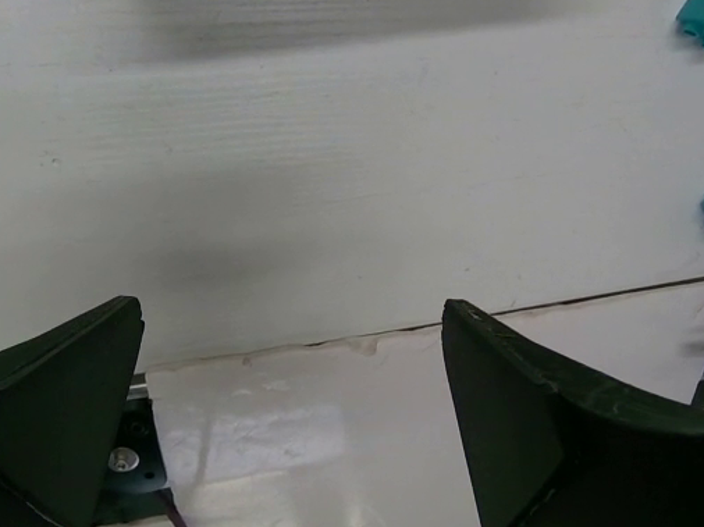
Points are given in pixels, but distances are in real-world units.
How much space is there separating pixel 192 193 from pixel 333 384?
0.506 feet

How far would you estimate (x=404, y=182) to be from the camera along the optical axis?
0.312 meters

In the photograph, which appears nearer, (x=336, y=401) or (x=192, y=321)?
(x=192, y=321)

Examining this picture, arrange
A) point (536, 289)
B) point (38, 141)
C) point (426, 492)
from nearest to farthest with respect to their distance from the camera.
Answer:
point (38, 141)
point (536, 289)
point (426, 492)

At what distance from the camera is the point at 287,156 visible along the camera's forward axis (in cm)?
28.6

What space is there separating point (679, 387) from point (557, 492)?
0.429 meters

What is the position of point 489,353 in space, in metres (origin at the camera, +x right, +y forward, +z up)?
(0.027, 0.113, -0.018)

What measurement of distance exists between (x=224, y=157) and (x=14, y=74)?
0.103 metres

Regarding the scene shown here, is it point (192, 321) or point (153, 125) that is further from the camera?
point (192, 321)

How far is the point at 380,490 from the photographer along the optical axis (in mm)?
413

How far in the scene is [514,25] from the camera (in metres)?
0.289

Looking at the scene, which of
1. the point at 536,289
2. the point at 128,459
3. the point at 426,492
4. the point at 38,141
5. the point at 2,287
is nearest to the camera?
the point at 38,141

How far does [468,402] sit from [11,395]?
0.307 ft

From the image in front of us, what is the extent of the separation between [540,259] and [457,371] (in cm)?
24.4

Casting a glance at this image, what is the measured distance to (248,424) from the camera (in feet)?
1.157

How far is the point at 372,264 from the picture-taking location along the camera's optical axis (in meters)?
0.329

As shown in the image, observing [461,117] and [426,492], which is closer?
[461,117]

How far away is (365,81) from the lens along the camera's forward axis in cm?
28.0

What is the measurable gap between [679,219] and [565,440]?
1.163 feet

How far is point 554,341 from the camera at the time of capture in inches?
15.31

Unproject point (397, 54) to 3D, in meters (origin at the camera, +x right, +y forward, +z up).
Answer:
(0.023, 0.278, 0.107)

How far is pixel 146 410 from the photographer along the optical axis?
0.327 meters

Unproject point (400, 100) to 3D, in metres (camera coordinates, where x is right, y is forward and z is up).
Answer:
(0.025, 0.289, 0.086)
